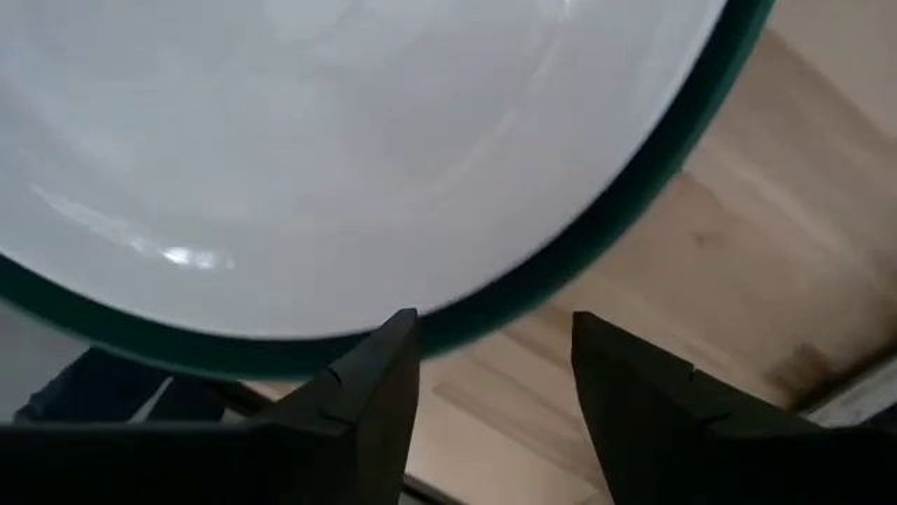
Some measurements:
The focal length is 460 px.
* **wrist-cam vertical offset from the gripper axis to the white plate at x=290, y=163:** up by 3.0 cm
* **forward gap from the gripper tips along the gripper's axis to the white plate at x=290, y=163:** 6.3 cm
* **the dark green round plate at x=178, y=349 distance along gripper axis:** 5.7 cm
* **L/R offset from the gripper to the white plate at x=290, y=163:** left by 6.8 cm
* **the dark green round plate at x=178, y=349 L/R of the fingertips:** left
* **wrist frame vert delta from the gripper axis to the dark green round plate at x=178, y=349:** down by 4.2 cm
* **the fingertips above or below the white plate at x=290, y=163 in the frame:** below
